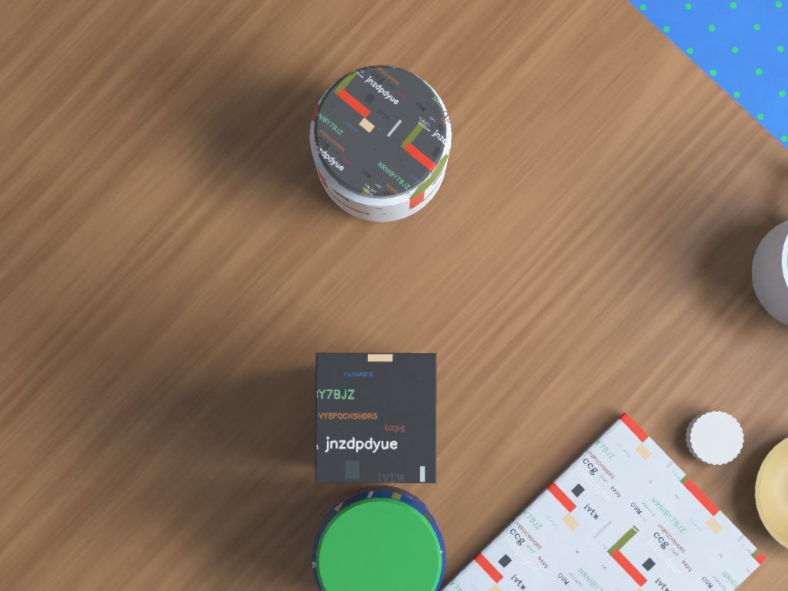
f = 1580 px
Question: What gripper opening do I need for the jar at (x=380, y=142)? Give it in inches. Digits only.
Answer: 3.4

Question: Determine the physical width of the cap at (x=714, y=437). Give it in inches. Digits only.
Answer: 1.4

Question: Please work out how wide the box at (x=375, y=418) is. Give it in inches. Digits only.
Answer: 2.5

